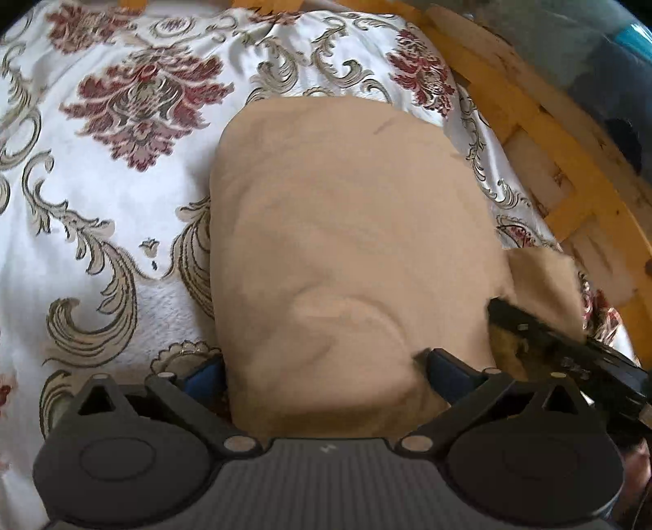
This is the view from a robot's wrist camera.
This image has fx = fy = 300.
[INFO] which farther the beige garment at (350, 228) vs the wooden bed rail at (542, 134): wooden bed rail
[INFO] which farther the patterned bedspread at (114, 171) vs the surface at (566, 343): patterned bedspread at (114, 171)
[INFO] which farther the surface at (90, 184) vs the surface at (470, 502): surface at (90, 184)
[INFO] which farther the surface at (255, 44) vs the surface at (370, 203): surface at (255, 44)
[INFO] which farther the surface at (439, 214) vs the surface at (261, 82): surface at (261, 82)
